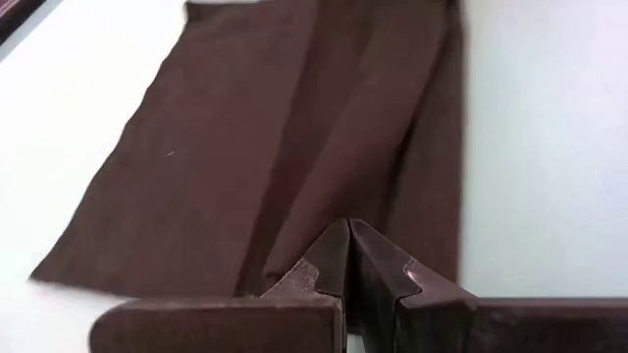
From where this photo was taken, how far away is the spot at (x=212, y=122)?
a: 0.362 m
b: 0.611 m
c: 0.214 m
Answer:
c: 0.214 m
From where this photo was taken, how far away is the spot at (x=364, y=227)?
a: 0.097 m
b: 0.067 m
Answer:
a: 0.097 m
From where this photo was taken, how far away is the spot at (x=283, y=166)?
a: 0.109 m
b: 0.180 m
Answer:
b: 0.180 m
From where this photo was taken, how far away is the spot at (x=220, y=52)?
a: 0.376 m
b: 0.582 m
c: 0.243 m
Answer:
c: 0.243 m
